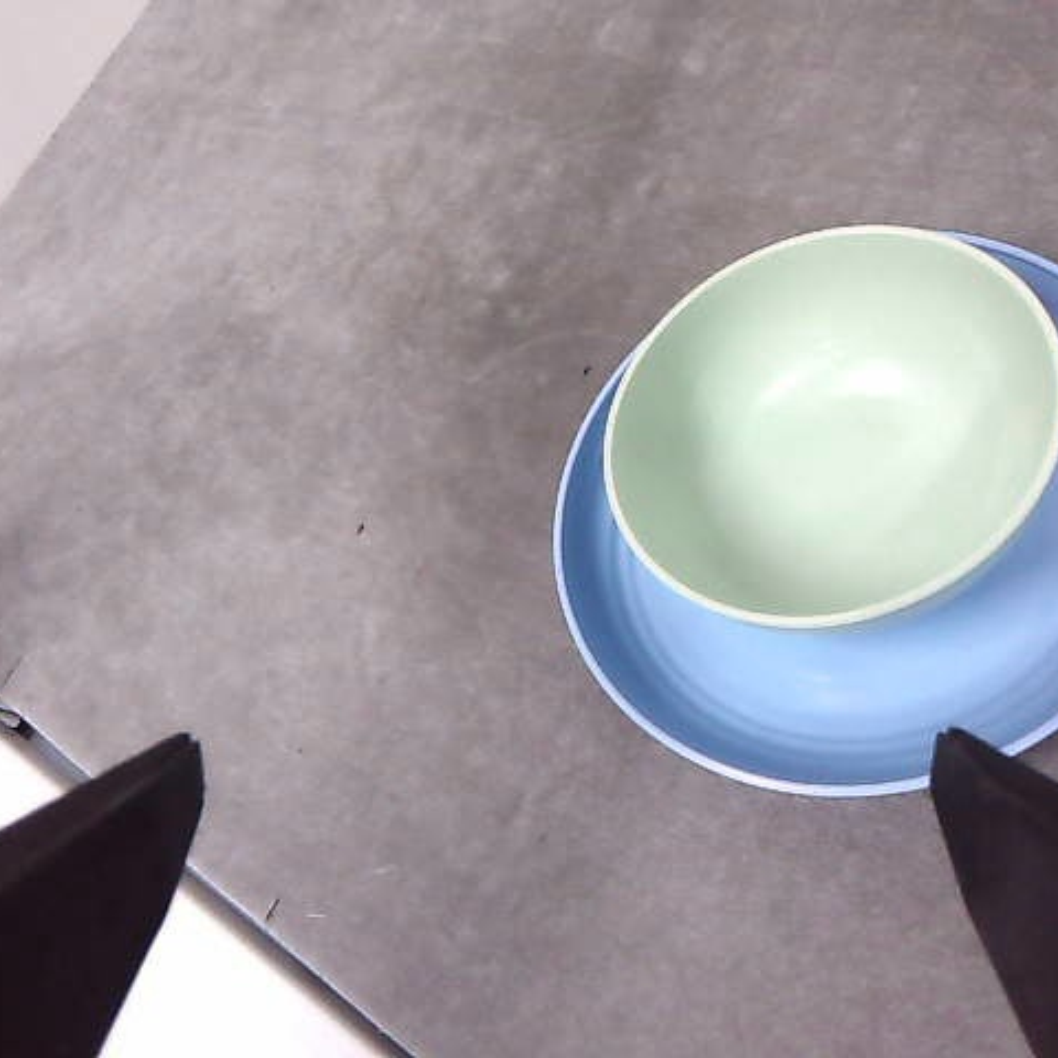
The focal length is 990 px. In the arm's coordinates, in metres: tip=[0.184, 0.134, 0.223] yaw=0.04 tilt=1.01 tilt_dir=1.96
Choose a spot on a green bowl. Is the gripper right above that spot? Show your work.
Green bowl: at (836, 426)
Going straight down, the gripper lands at: (910, 973)
Offset right in the picture ≈ 0.006 m (as if seen from straight overhead; perspective puts the point's pixel left of the landing spot)
Offset up in the picture ≈ 0.180 m
Picture right, in the arm's axes = (cos(yaw), sin(yaw)) = (cos(0.04), sin(0.04)) = (0.999, 0.040)
Picture up, in the arm's axes = (-sin(yaw), cos(yaw)) = (-0.040, 0.999)
Move = offset right × picture right + offset up × picture up = 0.006 × (0.999, 0.040) + 0.180 × (-0.040, 0.999) = (-0.001, 0.180) m
Target = tip + move = (0.184, 0.134) + (-0.001, 0.180) = (0.183, 0.314) m
Length of the move = √((-0.001)² + 0.180²) = 0.180 m
Lined up (within 0.02 m)? 0.180 ≥ 0.02, so no
